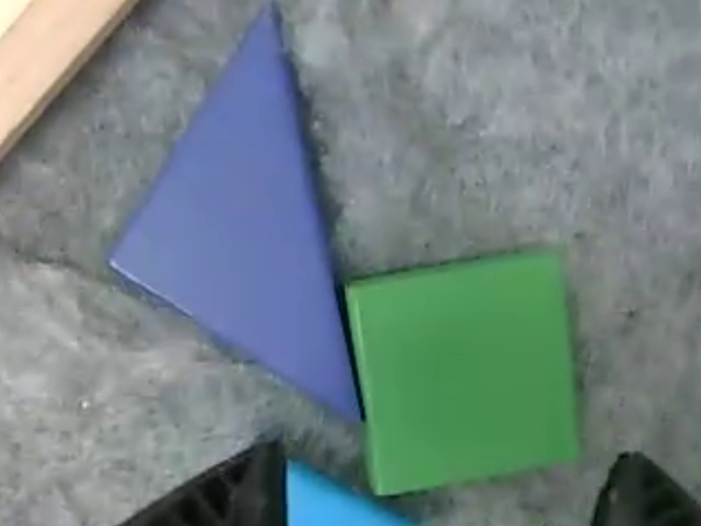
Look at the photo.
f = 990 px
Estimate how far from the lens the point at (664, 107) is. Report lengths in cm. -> 16.9
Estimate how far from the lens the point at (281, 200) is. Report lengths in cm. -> 15.8
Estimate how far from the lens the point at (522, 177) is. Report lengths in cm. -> 16.8
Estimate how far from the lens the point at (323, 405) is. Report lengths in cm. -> 16.9
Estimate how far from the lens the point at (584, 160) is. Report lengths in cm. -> 16.9
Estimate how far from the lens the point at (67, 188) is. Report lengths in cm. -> 16.3
